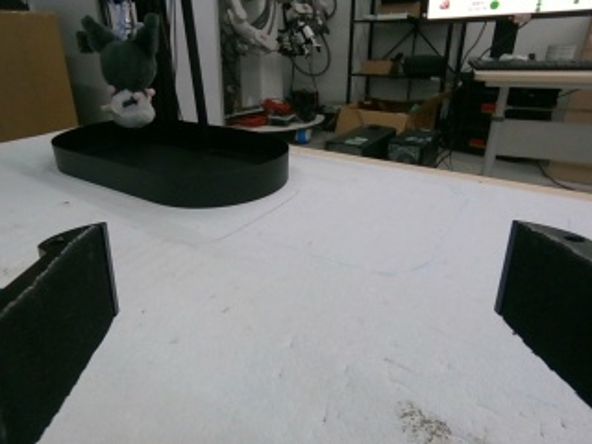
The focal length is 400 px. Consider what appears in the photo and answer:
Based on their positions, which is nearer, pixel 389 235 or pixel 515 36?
pixel 389 235

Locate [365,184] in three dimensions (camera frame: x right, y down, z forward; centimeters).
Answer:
(6.4, -3.6, 38.7)

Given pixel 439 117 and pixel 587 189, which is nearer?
pixel 587 189

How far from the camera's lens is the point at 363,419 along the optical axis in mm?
155

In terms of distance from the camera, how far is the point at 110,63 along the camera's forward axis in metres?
0.453

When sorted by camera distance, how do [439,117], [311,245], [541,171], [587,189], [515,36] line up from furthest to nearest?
[439,117]
[541,171]
[587,189]
[515,36]
[311,245]

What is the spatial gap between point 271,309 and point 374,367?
0.061m

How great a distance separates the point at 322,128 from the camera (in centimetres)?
345.5

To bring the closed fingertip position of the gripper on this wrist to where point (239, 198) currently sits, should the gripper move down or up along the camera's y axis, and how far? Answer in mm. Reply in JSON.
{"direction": "up", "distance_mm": 26}

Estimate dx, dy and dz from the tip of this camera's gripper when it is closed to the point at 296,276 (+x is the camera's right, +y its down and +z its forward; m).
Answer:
(0.001, 0.026, 0.130)

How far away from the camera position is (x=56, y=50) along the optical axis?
5.955ft

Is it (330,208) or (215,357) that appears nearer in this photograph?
(215,357)

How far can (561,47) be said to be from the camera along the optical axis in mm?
1457

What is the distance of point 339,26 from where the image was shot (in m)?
3.339

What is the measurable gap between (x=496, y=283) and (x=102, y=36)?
47.8 cm

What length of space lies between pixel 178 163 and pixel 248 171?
141 mm

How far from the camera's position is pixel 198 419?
0.152m

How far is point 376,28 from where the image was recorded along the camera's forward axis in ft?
10.438

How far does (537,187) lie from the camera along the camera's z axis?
0.377 meters

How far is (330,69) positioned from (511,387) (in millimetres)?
3591

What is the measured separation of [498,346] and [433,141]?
5.775ft

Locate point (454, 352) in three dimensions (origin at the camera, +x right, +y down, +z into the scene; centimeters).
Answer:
(7.1, 5.9, 18.9)

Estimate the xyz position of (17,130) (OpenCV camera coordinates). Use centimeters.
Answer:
(-128.2, -42.2, 174.0)

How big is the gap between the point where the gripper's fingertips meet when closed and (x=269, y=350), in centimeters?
9.2

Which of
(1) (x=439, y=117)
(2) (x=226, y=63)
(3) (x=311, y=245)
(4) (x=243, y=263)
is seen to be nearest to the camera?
(4) (x=243, y=263)

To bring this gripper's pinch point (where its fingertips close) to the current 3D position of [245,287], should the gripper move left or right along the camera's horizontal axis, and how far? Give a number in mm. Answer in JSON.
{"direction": "left", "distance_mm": 29}

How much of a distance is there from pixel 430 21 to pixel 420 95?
160.9cm
